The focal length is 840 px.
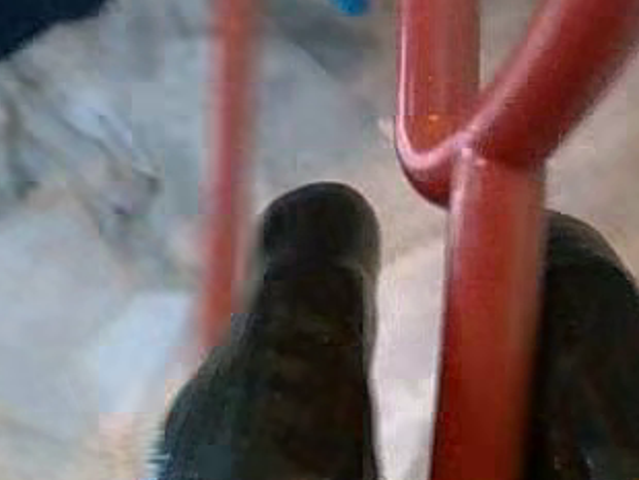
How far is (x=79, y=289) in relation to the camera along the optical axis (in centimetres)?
93.6

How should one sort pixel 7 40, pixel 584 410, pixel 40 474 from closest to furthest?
pixel 584 410
pixel 7 40
pixel 40 474

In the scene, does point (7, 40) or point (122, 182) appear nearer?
point (7, 40)

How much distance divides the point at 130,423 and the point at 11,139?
408 millimetres

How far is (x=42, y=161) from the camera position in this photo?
1.02 metres

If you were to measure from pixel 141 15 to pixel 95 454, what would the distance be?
0.53 metres

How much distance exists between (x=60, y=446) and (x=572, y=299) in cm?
88.4

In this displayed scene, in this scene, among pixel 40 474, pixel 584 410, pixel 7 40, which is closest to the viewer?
pixel 584 410

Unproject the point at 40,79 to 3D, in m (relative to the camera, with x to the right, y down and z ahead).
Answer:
(-0.353, -0.205, 1.064)

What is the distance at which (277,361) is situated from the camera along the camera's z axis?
0.07 m

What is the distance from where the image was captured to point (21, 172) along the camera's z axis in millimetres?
1022

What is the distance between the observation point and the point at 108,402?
0.88 metres

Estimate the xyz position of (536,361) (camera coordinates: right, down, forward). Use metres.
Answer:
(0.018, 0.010, 0.069)

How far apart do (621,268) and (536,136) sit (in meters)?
0.02

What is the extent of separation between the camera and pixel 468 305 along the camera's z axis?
67mm

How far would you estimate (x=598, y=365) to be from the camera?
2.54 inches

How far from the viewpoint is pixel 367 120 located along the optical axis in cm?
88.4

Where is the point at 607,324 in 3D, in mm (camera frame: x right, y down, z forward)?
(24, 7, 68)

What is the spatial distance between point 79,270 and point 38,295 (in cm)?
5.5

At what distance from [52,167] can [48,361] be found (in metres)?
0.23

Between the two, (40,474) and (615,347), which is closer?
(615,347)

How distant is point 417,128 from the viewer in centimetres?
7.7

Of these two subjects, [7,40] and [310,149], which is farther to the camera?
[310,149]
